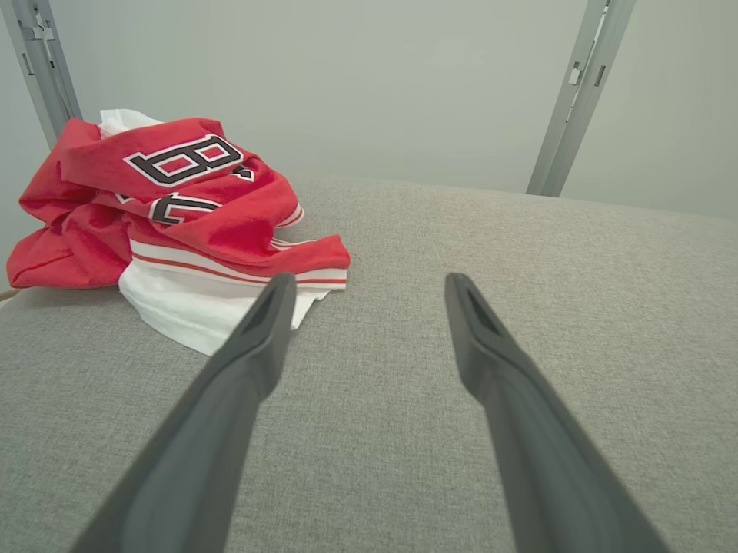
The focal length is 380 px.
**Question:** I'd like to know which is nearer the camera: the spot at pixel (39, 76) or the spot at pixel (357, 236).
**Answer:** The spot at pixel (357, 236)

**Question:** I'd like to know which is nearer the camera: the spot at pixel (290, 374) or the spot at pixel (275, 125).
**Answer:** The spot at pixel (290, 374)

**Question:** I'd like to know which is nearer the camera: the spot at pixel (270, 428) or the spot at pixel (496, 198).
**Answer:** The spot at pixel (270, 428)

